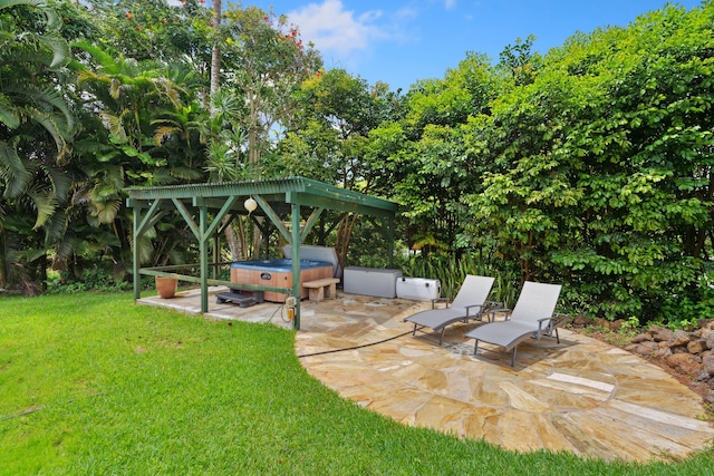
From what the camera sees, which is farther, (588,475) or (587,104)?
(587,104)

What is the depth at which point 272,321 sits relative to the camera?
6.66m

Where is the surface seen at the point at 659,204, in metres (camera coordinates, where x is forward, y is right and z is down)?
(5.93, 5.30, -0.59)

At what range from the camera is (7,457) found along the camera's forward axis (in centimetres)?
274

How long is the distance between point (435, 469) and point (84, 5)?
61.6ft

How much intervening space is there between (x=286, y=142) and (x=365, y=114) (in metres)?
3.06

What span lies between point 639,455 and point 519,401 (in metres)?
1.03

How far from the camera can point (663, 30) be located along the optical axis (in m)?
6.16

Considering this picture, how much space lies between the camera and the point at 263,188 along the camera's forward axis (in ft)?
21.2

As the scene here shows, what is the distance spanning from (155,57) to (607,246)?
663 inches

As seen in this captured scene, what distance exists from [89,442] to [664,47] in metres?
9.54

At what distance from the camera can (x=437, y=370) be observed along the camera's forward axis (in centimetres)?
442

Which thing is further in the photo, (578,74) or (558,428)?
(578,74)

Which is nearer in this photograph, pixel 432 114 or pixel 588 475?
pixel 588 475

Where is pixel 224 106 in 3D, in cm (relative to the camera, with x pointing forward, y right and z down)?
(1111, -433, -432)

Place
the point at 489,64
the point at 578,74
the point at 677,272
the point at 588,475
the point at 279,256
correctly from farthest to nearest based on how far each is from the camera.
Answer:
the point at 279,256, the point at 489,64, the point at 578,74, the point at 677,272, the point at 588,475

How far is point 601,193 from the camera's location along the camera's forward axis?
6.44 meters

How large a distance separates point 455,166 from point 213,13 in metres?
11.6

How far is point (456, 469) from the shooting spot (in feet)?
8.34

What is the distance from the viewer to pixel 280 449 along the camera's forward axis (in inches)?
110

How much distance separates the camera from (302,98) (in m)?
12.8

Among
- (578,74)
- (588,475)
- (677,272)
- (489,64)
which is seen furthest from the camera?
(489,64)

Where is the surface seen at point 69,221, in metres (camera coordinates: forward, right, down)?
(9.87, -8.36, -0.49)
